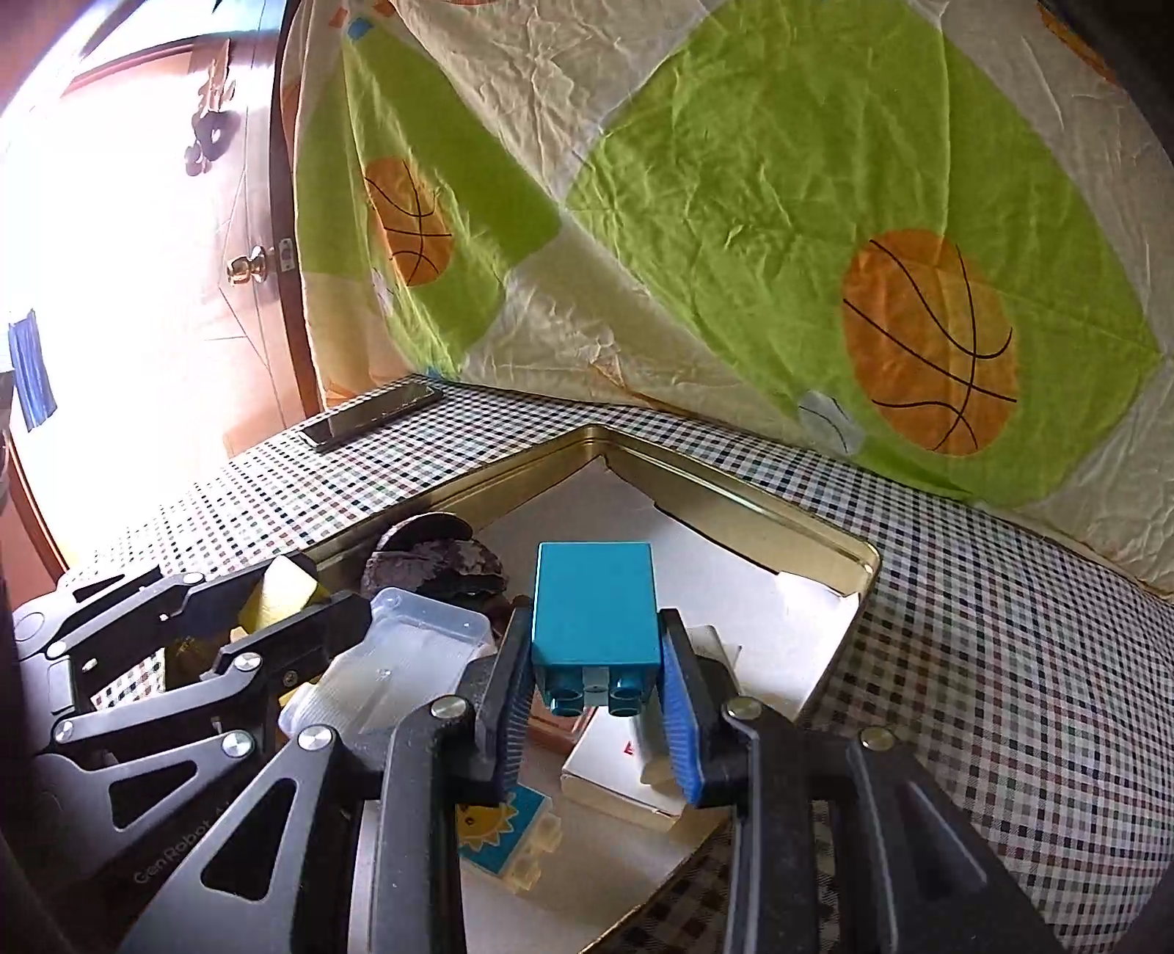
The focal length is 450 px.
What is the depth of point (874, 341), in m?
0.26
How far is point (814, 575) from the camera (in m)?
0.22
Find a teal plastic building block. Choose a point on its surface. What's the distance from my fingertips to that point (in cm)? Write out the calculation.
Where the fingertips would meet: at (596, 629), depth ~ 12.9 cm
Teal plastic building block: at (595, 613), depth ~ 11.1 cm
Forward = object depth - fingertip depth = 11.1 - 12.9 = -1.8 cm
Right of the fingertips ~ 0.0 cm
Down from the fingertips ~ -0.9 cm
Total distance = sqrt(forward**2 + right**2 + down**2) = sqrt((-1.8)**2 + 0.0**2 + (-0.9)**2) = 2.0 cm
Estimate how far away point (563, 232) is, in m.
0.35
